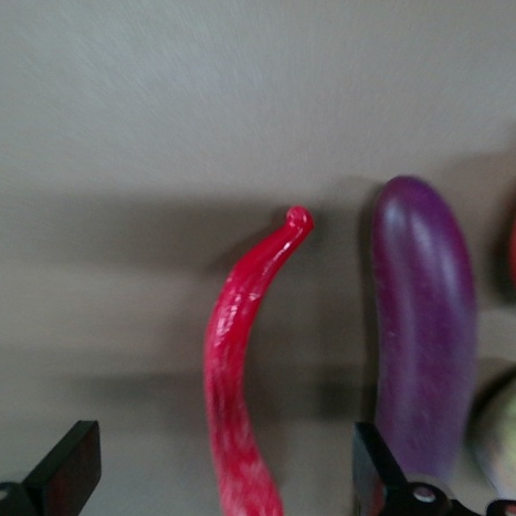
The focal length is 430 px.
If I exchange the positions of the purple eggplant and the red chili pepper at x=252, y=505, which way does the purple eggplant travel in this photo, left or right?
left
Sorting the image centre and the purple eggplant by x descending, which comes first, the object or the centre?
the object
